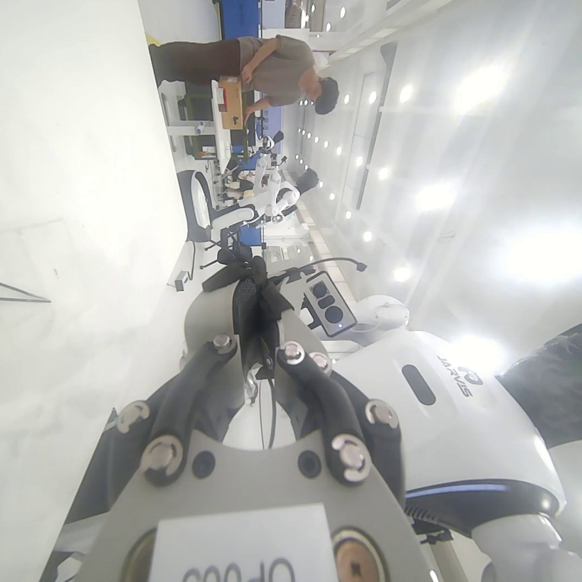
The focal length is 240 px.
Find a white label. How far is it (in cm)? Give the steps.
Position in the image: (283, 544)
Endpoints: (155, 543), (330, 543)
Size in pixels = 330 - 155 = 175 px
Physical size ≈ 3.5 cm
Depth = focal length * physical size / size in pixels = 240 * 3.5 / 175 = 4.8 cm
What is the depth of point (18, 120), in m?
0.236
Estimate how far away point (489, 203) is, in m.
3.631
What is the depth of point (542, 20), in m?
3.025
